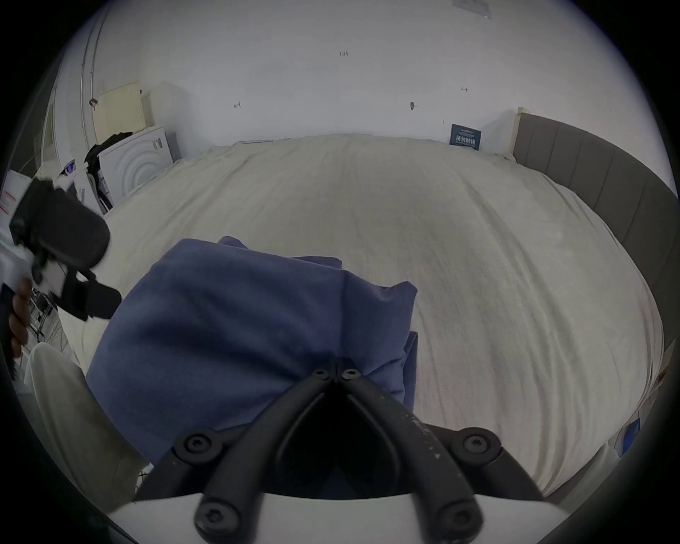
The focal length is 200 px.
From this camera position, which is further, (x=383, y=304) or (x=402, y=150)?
(x=402, y=150)

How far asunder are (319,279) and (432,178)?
34.0 centimetres

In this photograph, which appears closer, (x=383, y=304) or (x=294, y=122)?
(x=383, y=304)

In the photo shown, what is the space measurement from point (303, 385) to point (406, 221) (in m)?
0.209

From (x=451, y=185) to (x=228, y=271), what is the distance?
1.224ft

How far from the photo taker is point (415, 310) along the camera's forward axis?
0.147 m

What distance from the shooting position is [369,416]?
59 millimetres

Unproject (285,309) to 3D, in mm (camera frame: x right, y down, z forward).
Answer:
(-31, 21, 111)

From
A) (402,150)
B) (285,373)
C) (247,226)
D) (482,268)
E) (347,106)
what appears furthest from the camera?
(347,106)

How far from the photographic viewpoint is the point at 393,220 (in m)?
0.231

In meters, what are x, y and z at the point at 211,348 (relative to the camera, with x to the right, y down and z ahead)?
(-0.074, 0.044, 0.096)

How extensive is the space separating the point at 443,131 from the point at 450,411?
46.97 inches

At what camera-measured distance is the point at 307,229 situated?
8.73 inches

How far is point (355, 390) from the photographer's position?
7.4 centimetres

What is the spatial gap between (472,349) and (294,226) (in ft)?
0.705

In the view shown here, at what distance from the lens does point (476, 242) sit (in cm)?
19.9

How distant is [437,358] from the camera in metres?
0.119

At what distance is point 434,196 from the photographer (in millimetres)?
277

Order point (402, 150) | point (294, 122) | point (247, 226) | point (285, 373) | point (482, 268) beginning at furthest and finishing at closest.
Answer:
point (294, 122)
point (402, 150)
point (247, 226)
point (482, 268)
point (285, 373)

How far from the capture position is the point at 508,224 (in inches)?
8.87

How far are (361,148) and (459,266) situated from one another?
0.485m

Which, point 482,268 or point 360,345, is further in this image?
point 482,268

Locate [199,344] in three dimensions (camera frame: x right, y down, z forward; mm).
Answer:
(-82, 42, 94)
